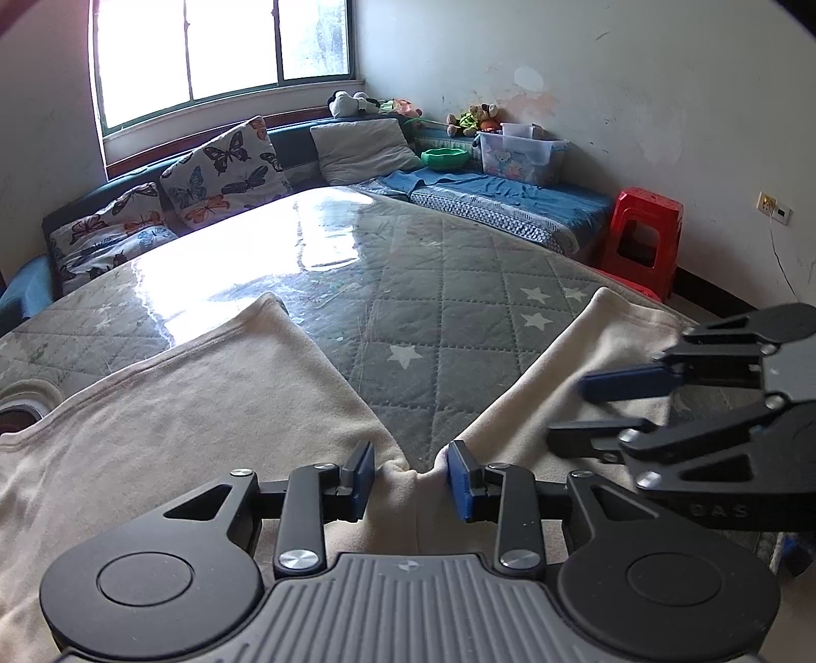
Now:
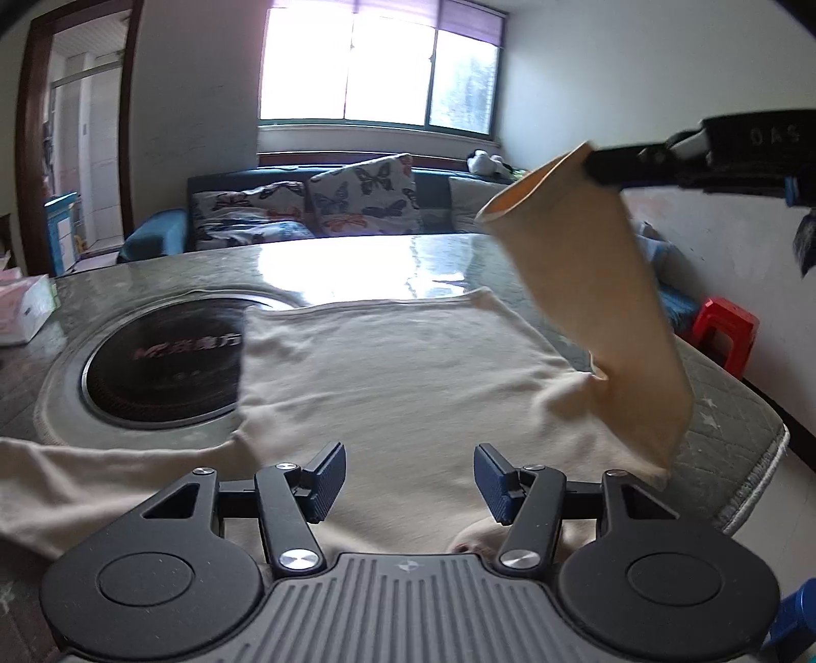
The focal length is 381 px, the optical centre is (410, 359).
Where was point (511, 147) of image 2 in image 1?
[374, 80]
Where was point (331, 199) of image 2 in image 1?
[186, 190]
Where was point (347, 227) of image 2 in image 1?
[209, 214]
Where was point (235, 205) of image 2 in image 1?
[92, 230]
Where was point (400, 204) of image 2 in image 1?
[261, 172]
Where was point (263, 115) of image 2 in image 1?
[109, 124]
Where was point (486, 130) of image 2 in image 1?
[345, 70]
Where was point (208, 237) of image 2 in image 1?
[71, 276]
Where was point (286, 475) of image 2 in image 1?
on the gripper
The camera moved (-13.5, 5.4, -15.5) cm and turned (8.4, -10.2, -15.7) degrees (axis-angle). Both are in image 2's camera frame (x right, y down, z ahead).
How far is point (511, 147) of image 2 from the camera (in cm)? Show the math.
In image 1: (374, 80)
Lens distortion: too large to triangulate
Depth by eye ~ 280.4 cm
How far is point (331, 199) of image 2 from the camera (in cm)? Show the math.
In image 1: (186, 190)
Lens distortion: too large to triangulate
Depth by eye ~ 187.0 cm
